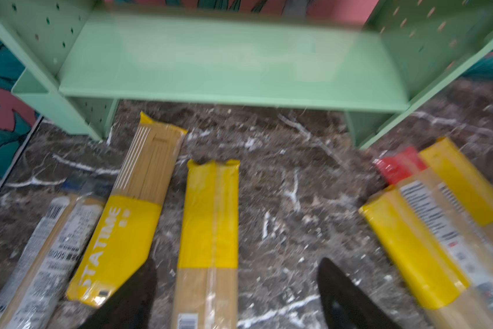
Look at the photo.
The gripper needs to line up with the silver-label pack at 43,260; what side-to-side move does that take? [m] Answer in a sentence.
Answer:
For the fingers to line up with the silver-label pack at 43,260, the hand should shift 0.238 m left.
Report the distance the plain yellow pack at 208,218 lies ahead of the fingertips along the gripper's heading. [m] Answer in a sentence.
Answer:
Along where the gripper points, the separation between its tips and the plain yellow pack at 208,218 is 0.160 m.
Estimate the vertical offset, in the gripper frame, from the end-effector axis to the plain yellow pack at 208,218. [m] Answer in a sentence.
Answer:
The TCP, moving up or down in the tool frame to center on the plain yellow pack at 208,218, needs to go 0.118 m down.
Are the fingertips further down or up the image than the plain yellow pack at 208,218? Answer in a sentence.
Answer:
In the image, the fingertips appear further down.
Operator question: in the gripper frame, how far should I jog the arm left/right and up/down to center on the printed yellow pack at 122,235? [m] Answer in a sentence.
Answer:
To center the printed yellow pack at 122,235 on the tool axis, the gripper moves 0.151 m left and 0.121 m down.
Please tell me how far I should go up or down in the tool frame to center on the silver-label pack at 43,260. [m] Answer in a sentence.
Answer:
The up/down move of the end effector in its own frame that lines it up with the silver-label pack at 43,260 is 0.131 m down.
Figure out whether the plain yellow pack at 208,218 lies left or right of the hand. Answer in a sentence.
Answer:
For alignment with the plain yellow pack at 208,218, the direction of travel is left.
